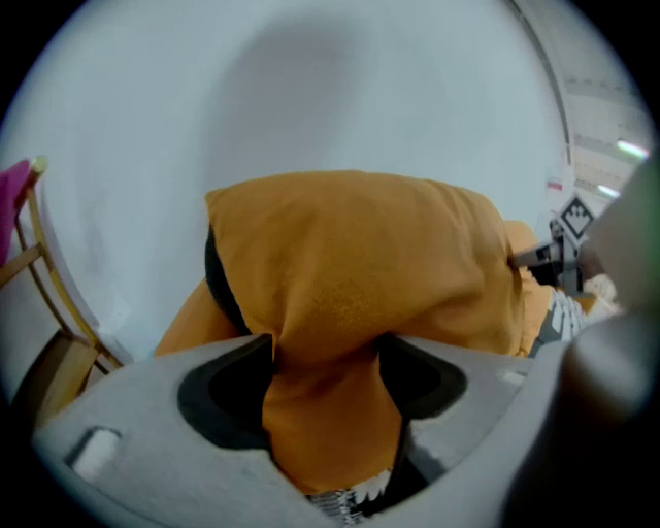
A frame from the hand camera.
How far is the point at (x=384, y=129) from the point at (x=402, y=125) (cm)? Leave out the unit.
5.6
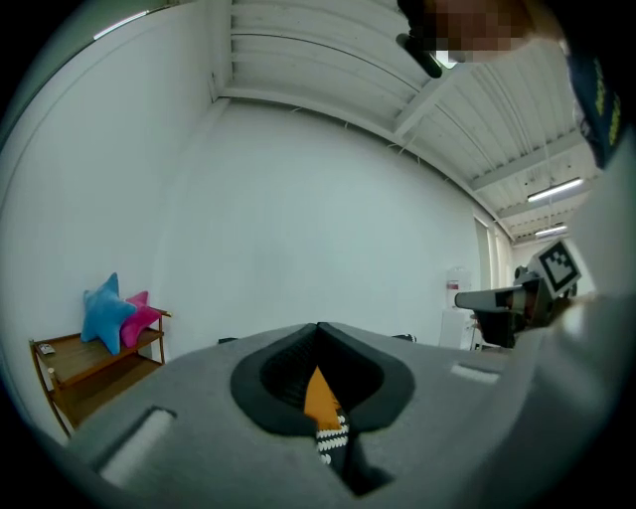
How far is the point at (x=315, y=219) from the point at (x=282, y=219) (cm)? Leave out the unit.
24.6
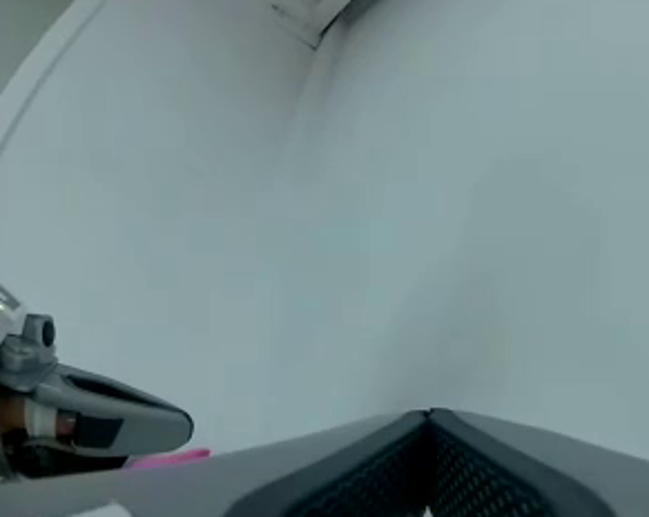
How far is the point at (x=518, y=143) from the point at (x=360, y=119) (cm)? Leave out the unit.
64.2
